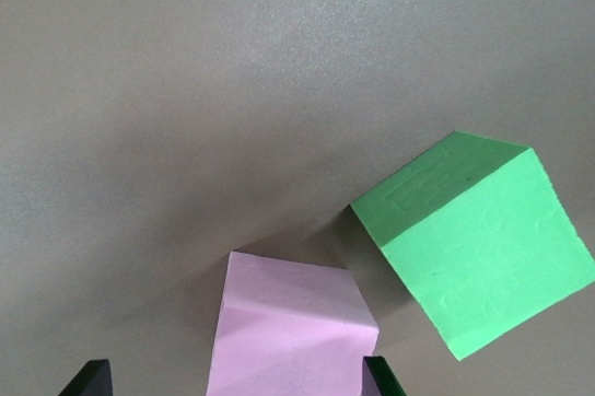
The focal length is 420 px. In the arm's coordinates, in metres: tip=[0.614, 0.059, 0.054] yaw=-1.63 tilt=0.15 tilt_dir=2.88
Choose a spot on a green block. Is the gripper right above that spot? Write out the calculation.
Green block: at (476, 243)
Going straight down, the gripper lands at: (237, 361)
Offset right in the picture ≈ 0.087 m
Offset up in the picture ≈ 0.049 m
Picture right, in the arm's axes = (cos(yaw), sin(yaw)) = (cos(-1.63), sin(-1.63)) = (-0.059, -0.998)
Picture up, in the arm's axes = (-sin(yaw), cos(yaw)) = (0.998, -0.059)
Move = offset right * picture right + offset up * picture up = 0.087 * (-0.059, -0.998) + 0.049 * (0.998, -0.059) = (0.044, -0.090) m
Goal = tip + move = (0.614, 0.059) + (0.044, -0.090) = (0.658, -0.031) m
Distance to move = sqrt(0.044^2 + (-0.090)^2) = 0.100 m
Lined up (within 0.02 m)? 0.100 >= 0.02, so no
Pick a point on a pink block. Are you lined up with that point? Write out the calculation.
Pink block: at (290, 352)
Going straight down, the gripper lands at: (237, 361)
Offset right in the picture ≈ 0.021 m
Offset up in the picture ≈ 0.004 m
Picture right, in the arm's axes = (cos(yaw), sin(yaw)) = (cos(-1.63), sin(-1.63)) = (-0.059, -0.998)
Picture up, in the arm's axes = (-sin(yaw), cos(yaw)) = (0.998, -0.059)
Move = offset right * picture right + offset up * picture up = 0.021 * (-0.059, -0.998) + 0.004 * (0.998, -0.059) = (0.003, -0.021) m
Goal = tip + move = (0.614, 0.059) + (0.003, -0.021) = (0.617, 0.038) m
Distance to move = sqrt(0.003^2 + (-0.021)^2) = 0.021 m
Lined up (within 0.02 m)? 0.021 >= 0.02, so no
